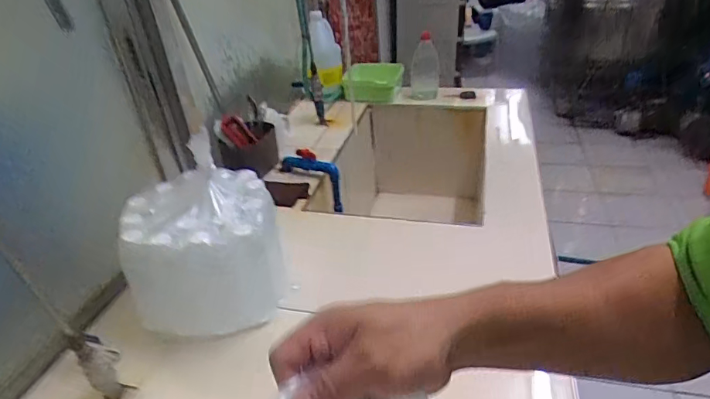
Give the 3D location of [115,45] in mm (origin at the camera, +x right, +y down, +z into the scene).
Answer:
(-406, -262, 780)

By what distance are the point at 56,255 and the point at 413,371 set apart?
76.5cm

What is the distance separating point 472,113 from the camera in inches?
61.44

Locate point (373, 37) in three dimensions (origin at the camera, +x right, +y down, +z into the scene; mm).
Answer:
(69, -592, 1681)

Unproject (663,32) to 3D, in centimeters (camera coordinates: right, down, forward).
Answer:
(157.5, -85.4, 234.4)

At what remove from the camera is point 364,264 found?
106.4 centimetres

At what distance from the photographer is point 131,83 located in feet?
2.694

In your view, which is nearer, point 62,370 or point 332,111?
point 62,370

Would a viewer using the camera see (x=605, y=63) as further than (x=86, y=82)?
Yes

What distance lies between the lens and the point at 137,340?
28.01 inches

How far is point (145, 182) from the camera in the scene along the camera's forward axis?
0.889 m

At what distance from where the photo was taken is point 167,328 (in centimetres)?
70.8

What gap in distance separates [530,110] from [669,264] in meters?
2.287

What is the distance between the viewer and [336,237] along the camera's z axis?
1.000 metres

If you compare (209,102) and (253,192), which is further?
(209,102)

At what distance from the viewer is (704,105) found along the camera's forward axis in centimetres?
231.0

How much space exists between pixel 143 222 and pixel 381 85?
89.5 cm

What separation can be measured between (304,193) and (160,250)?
43.8cm

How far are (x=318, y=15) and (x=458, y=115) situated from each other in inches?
23.44

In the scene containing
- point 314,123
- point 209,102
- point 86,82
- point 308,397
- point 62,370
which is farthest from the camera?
point 314,123

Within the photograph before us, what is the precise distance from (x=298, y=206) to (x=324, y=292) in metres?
0.221

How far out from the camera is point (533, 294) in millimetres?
345

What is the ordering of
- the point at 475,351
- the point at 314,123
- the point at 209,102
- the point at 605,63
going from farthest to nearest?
the point at 605,63 → the point at 314,123 → the point at 209,102 → the point at 475,351
